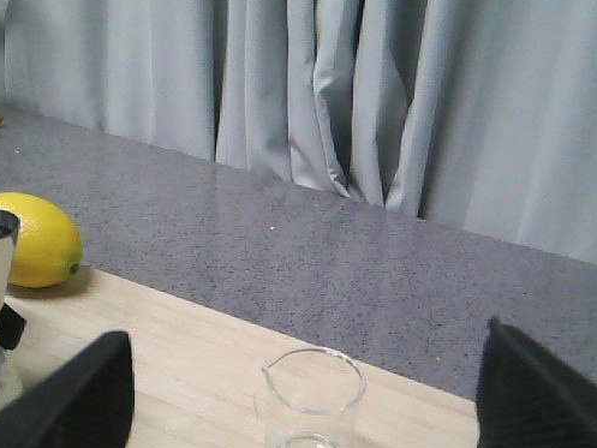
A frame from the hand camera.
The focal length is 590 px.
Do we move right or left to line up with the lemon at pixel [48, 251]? left
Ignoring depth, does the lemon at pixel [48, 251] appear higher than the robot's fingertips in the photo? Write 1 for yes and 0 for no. 1
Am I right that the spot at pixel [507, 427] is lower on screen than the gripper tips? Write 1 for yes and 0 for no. 1
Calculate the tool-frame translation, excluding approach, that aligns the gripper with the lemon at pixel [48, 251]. left: 182 mm, then down: 101 mm
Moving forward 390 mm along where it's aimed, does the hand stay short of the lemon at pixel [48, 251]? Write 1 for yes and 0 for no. 0
